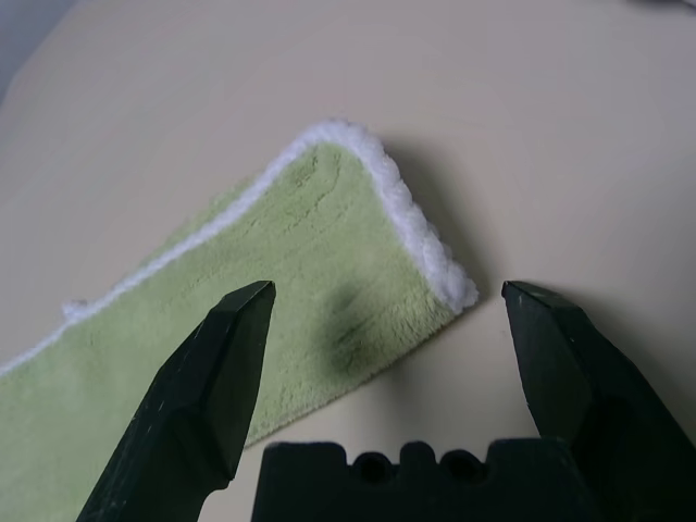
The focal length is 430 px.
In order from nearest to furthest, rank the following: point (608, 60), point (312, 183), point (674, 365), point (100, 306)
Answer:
1. point (674, 365)
2. point (608, 60)
3. point (312, 183)
4. point (100, 306)

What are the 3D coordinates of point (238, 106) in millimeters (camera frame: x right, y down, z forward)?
(-69, -102, 268)

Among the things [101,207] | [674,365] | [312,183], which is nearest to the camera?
[674,365]

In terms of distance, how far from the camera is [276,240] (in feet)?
0.625

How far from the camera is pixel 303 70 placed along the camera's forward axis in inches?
9.44

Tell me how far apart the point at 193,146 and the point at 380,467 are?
0.268m

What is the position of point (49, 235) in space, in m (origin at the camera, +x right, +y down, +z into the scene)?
(-0.279, -0.031, 0.395)

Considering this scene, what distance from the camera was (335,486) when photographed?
62 millimetres

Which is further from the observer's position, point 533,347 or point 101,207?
point 101,207

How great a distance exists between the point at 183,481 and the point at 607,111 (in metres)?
0.147

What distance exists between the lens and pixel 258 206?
0.199m

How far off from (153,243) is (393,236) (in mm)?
175

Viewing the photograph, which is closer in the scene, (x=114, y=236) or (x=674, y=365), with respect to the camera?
(x=674, y=365)

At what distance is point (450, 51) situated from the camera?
176 mm

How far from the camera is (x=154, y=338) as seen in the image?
0.715 ft

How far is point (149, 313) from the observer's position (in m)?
0.229

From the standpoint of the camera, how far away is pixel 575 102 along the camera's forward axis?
0.442ft

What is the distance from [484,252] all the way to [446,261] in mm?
12

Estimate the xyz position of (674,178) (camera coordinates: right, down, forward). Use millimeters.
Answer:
(85, -23, 110)

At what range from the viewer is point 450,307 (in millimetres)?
132

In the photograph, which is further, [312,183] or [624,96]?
[312,183]

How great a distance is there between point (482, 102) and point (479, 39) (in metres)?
0.034
